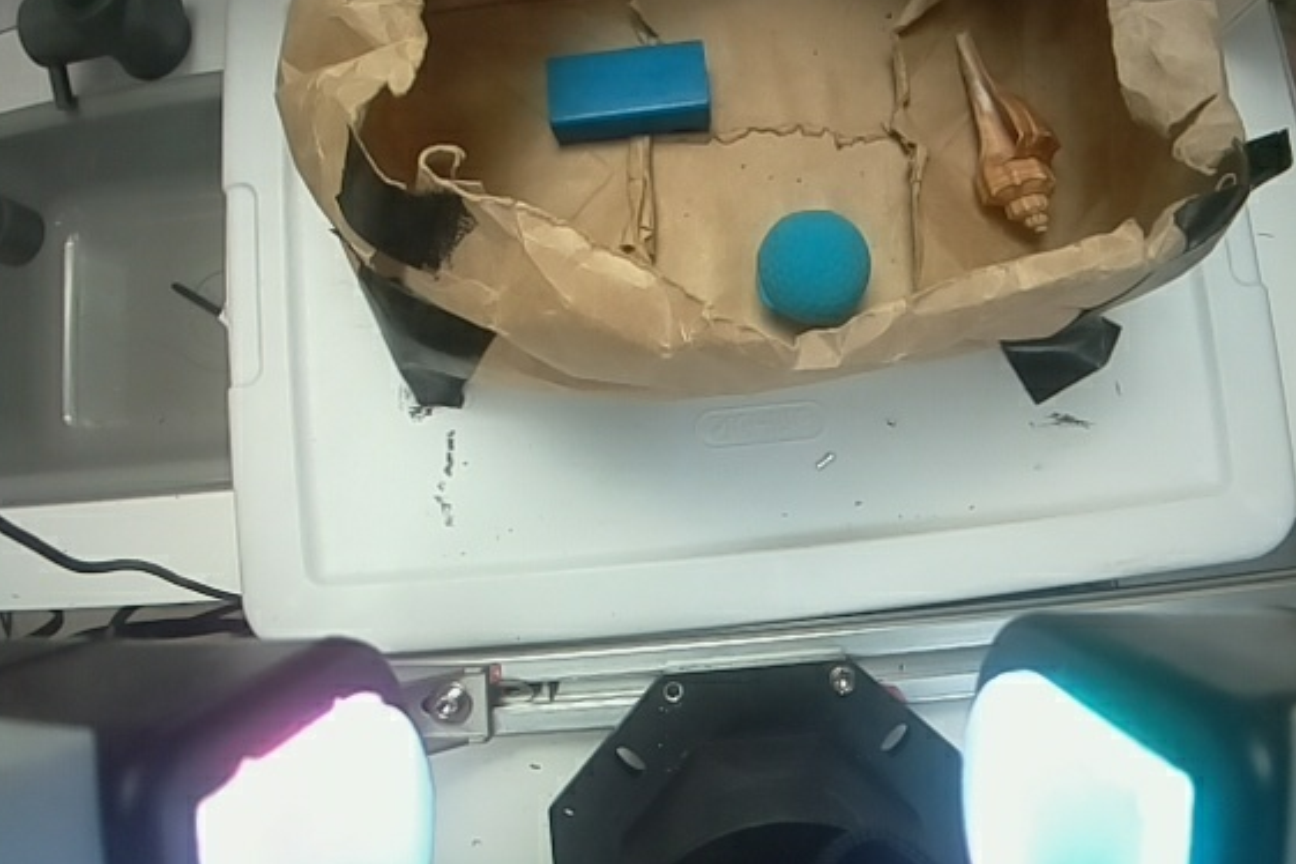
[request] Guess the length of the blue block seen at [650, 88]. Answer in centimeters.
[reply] about 6.1 centimeters
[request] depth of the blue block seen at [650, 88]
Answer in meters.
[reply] about 0.284 meters
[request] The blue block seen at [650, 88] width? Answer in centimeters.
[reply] about 3.3 centimeters
